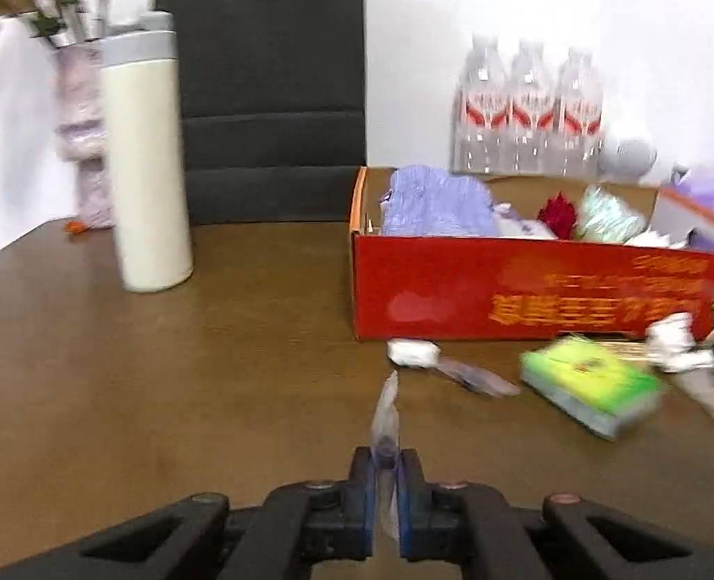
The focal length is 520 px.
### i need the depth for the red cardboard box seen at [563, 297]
30.7 cm

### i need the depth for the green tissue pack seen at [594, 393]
23.5 cm

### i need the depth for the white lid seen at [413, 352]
29.0 cm

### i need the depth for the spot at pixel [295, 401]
26.9 cm

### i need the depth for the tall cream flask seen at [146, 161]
37.1 cm

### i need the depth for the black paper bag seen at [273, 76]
52.8 cm

